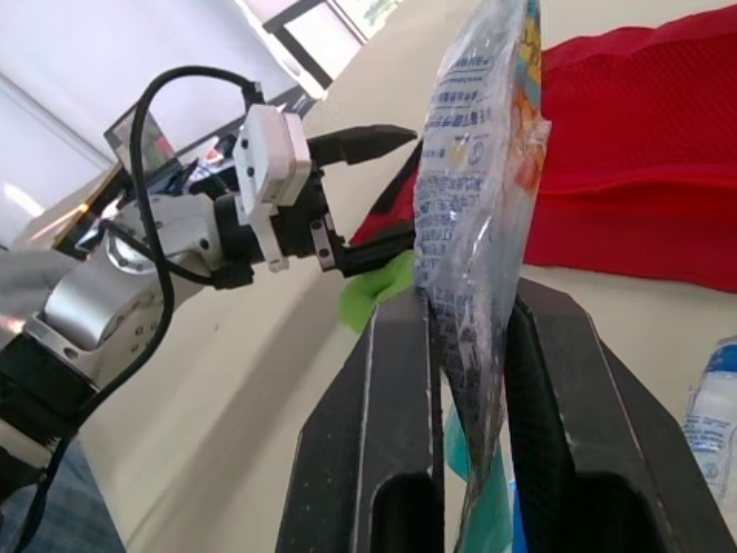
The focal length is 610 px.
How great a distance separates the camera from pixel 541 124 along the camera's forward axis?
0.273 feet

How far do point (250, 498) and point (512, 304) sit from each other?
0.32 meters

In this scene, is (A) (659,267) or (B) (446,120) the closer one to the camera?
(B) (446,120)

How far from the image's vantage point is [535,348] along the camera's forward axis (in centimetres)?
7.1

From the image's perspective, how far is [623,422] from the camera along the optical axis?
2.45 inches

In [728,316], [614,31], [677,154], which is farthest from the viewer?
[614,31]

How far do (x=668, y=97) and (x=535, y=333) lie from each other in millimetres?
284

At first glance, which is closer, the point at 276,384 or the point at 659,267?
the point at 659,267

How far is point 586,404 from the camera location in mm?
63

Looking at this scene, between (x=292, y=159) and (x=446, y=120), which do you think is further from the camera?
(x=292, y=159)

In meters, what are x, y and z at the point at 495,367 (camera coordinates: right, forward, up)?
(0.016, 0.076, -0.011)

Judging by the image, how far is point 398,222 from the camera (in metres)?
0.41

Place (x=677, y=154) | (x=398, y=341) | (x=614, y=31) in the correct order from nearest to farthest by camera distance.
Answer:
(x=398, y=341) < (x=677, y=154) < (x=614, y=31)

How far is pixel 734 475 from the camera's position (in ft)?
0.57

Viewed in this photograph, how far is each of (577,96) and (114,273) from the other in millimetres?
299

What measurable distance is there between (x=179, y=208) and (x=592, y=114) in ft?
0.83

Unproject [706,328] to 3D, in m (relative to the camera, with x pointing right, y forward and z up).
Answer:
(0.128, 0.221, -0.020)

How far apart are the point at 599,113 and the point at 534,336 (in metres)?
0.30

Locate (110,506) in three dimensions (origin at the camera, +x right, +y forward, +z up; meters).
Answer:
(-0.201, 0.481, -0.179)

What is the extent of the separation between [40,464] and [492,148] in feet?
1.21

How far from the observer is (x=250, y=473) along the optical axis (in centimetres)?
37.5

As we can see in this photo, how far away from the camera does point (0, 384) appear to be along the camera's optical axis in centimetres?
35.2

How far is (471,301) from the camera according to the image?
0.258 feet
